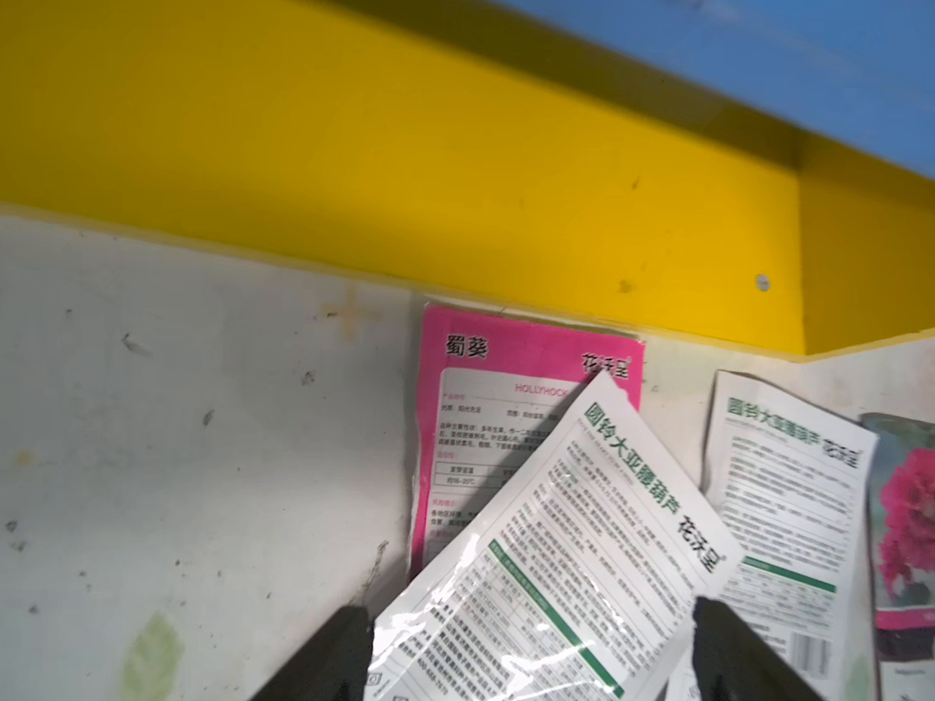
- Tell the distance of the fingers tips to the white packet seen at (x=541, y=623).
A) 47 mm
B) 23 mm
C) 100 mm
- C
